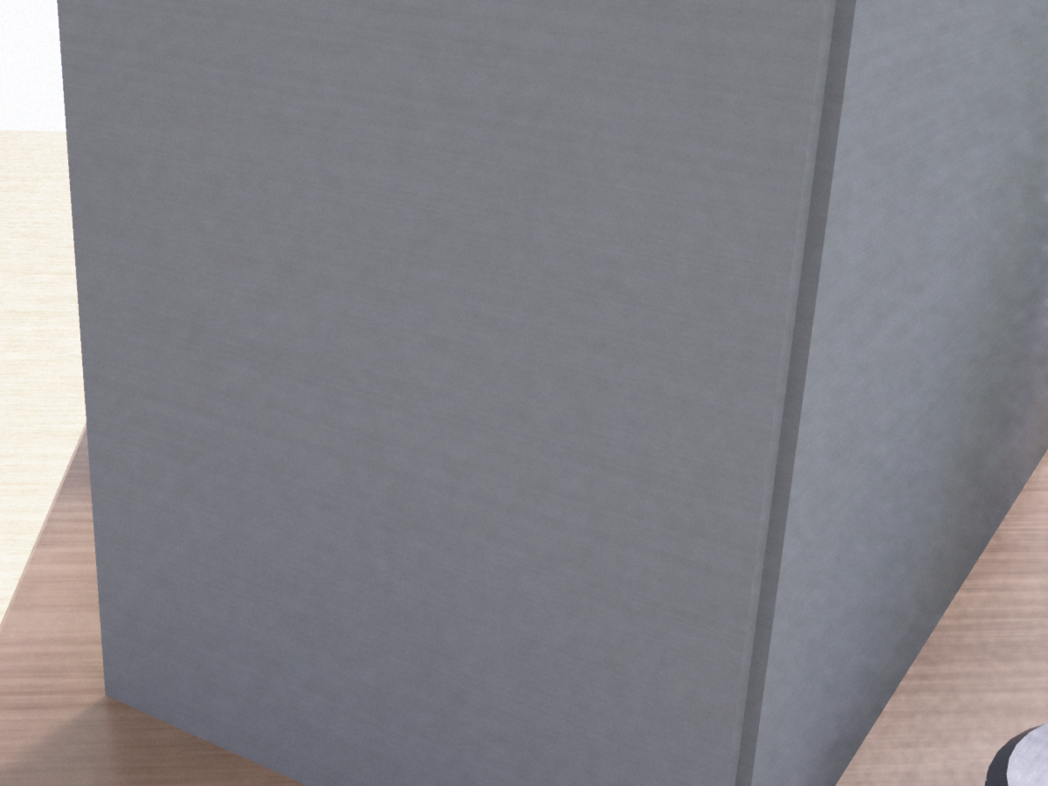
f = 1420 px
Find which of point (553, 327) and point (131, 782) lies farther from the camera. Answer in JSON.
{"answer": "point (131, 782)"}

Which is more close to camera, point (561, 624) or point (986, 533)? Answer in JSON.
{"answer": "point (561, 624)"}

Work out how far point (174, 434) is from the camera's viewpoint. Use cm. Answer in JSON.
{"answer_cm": 35.1}

